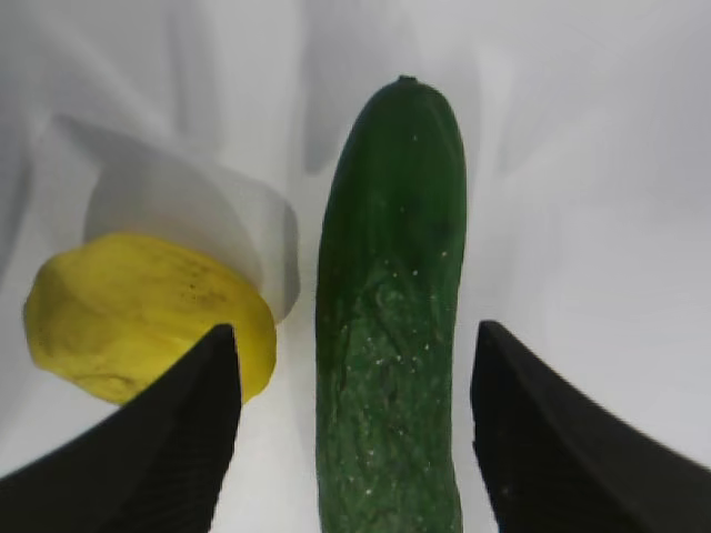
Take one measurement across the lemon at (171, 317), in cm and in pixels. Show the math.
Actual size ≈ 7.4 cm
Edge pixels: (25, 320), (271, 315)
Apparent size = √((271 - 25)² + (320 - 315)²) = 246 px
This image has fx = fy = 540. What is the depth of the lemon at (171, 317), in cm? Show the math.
Distance = focal length × actual size / apparent size = 540 × 7.4 / 246 = 16.2 cm
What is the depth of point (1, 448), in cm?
21.1
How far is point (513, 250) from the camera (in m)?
0.189
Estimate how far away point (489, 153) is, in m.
0.181
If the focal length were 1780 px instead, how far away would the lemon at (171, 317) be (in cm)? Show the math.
Distance = focal length × actual size / apparent size = 1780 × 7.4 / 246 = 53.5 cm
